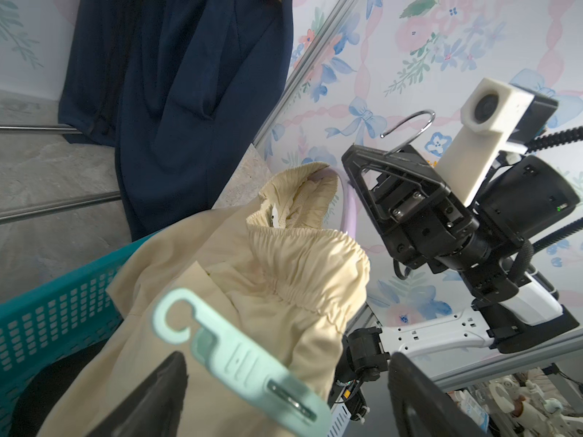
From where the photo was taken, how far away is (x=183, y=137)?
1.157ft

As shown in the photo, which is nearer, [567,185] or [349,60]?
[567,185]

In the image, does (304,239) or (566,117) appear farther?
(566,117)

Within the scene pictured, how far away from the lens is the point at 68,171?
0.450 m

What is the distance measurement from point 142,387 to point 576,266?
33.05 inches

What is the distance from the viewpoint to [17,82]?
1.572 ft

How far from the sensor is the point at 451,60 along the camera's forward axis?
2.081 ft

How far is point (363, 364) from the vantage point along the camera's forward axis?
48.6 centimetres

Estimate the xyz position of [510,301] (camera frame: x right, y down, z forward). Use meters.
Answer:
(0.305, 0.108, 0.336)

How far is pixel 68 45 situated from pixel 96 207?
12.30 inches

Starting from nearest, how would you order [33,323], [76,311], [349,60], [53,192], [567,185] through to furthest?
[567,185] < [33,323] < [76,311] < [53,192] < [349,60]

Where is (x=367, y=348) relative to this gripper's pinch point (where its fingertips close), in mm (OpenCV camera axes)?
(153, 196, 399)

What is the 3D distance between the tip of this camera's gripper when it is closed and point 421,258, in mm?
161

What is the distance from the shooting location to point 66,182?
1.426 feet

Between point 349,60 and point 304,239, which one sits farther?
point 349,60

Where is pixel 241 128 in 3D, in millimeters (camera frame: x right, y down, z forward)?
(-64, -107, 315)

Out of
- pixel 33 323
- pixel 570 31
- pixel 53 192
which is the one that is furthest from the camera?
pixel 570 31

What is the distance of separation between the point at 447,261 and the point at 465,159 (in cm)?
10.5

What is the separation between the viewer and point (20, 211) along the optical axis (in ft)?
1.205

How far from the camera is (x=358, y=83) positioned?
77.7 centimetres

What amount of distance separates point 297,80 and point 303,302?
0.899m

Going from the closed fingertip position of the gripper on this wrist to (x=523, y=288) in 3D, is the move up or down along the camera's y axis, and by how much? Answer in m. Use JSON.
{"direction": "down", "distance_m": 0.031}

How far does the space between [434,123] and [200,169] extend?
2.079 ft

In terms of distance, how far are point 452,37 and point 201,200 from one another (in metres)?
0.727

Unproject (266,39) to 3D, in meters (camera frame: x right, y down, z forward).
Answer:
(-0.028, -0.187, 0.276)

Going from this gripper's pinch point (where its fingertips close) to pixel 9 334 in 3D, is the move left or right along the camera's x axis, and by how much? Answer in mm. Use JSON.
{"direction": "left", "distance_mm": 278}

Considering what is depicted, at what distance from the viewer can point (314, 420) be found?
0.091 m
